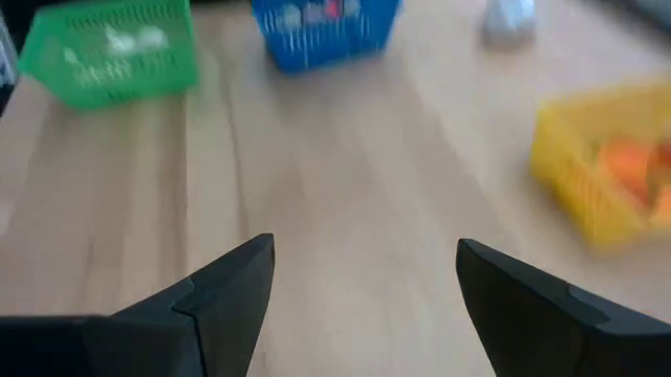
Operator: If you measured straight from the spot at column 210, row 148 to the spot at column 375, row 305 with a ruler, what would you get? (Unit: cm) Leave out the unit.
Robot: 20.3
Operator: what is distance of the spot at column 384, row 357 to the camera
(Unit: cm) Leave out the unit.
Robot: 20.6
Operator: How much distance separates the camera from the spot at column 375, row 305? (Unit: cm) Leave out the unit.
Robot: 22.5
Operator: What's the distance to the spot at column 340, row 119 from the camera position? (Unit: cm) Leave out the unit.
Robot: 33.0
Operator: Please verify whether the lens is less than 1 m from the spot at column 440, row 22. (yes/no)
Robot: yes
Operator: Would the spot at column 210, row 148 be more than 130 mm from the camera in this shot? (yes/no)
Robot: yes
